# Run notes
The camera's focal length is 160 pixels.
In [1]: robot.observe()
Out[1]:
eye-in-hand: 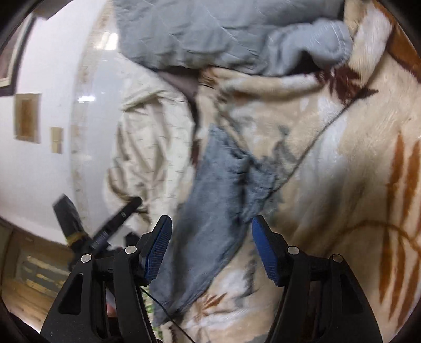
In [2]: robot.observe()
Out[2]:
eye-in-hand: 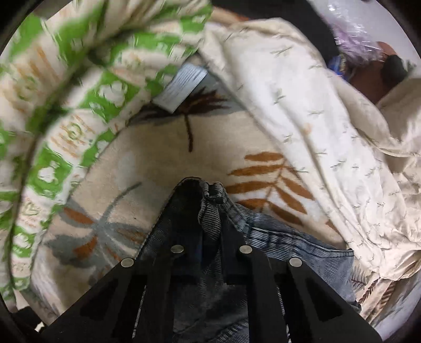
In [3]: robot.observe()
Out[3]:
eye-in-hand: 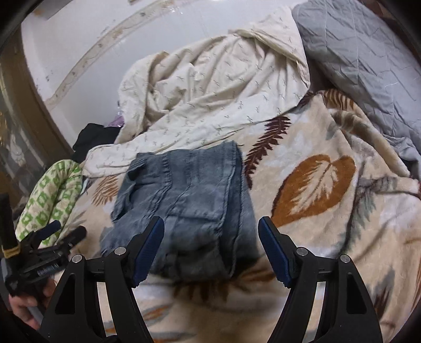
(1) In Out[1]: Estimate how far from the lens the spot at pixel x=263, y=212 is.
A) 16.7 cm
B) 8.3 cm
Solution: A
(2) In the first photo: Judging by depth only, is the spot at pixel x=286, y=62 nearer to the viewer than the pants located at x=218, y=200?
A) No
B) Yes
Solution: B
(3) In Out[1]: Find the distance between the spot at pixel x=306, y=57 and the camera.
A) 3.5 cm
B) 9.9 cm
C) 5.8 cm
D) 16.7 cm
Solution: B
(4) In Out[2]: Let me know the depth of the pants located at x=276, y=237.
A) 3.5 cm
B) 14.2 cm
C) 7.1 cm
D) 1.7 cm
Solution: B
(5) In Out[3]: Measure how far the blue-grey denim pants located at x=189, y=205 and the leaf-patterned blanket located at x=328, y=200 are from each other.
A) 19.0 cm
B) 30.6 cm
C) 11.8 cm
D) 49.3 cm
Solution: A
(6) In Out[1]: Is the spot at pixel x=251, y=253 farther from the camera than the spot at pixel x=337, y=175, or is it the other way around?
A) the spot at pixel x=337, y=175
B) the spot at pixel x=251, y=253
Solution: B
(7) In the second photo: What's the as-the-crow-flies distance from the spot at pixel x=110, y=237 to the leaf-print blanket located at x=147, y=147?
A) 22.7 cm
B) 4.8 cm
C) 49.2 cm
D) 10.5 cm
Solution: D
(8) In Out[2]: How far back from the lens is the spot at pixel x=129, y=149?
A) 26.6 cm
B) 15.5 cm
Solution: B
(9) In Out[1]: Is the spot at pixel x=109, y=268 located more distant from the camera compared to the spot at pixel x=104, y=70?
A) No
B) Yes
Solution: A
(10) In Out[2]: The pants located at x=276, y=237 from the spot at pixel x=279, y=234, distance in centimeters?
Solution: 0.5 cm
